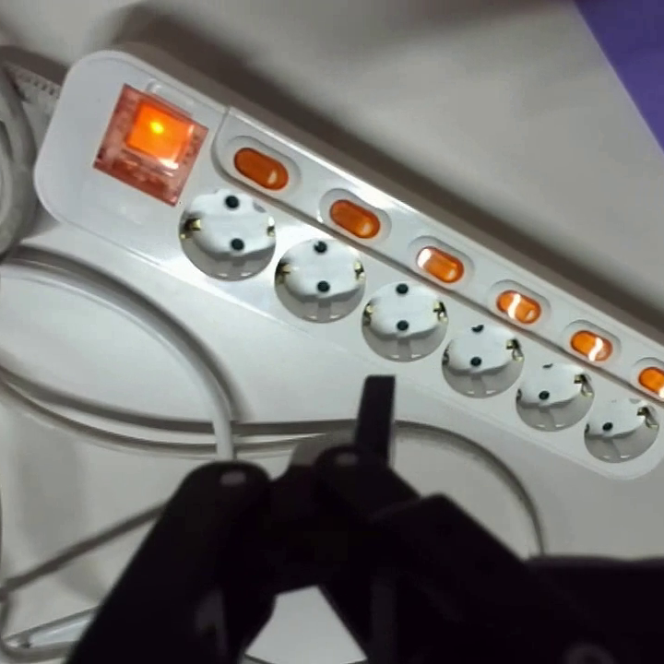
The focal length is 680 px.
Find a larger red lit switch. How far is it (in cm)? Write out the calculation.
Position in the image: (154, 139)
Edge pixels: (131, 186), (168, 102)
Size in pixels = sqrt((168 - 131)^2 + (186 - 102)^2) = 92 px
True size: about 3.6 cm
Depth = focal length * true size / size in pixels = 680 * 3.6 / 92 = 26.6 cm
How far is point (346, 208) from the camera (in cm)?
28.1
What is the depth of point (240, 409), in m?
0.361
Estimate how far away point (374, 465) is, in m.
0.119
